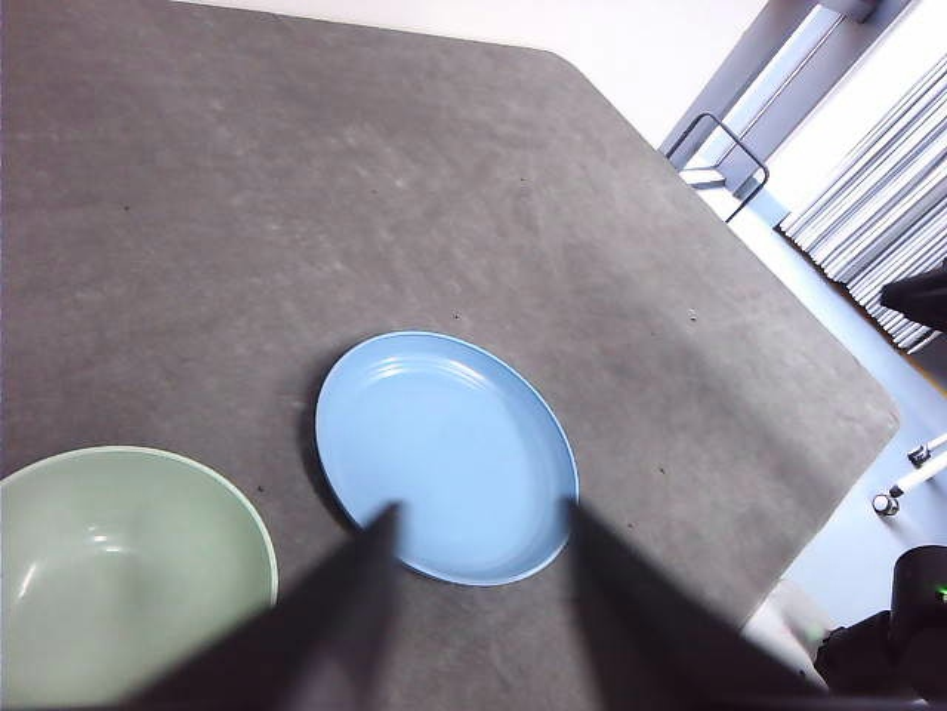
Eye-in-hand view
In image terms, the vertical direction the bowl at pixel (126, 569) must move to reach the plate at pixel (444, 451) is up.
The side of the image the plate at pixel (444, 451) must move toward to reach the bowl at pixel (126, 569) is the left.
